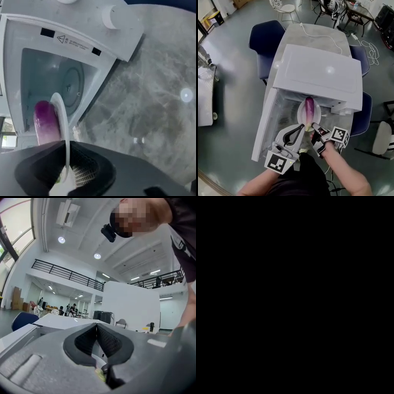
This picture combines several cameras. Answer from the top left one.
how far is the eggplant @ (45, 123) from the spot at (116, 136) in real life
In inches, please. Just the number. 7.0
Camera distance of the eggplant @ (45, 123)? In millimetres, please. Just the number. 100
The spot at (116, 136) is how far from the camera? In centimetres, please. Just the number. 20.5
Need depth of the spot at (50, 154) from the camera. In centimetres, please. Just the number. 5.8
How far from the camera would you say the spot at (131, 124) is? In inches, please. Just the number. 7.3
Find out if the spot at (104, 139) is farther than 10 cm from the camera yes
